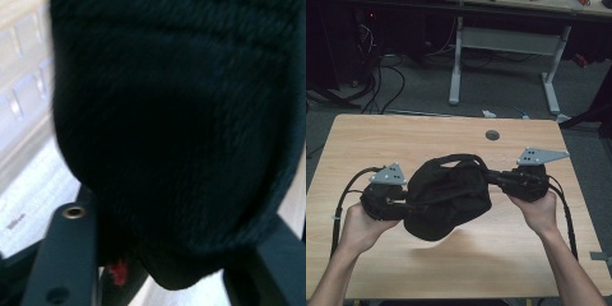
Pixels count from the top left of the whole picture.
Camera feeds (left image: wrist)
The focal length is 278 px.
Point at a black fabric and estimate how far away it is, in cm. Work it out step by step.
Location: (184, 128)
Edge pixels: (59, 144), (302, 144)
Size in the image = 302 - 59 = 243 px
Actual size ≈ 5.4 cm
Distance from the camera = focal length * actual size / size in the image = 278 * 5.4 / 243 = 6.2 cm
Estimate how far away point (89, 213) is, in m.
0.08
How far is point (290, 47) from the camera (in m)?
0.05
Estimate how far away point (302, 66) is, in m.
0.05
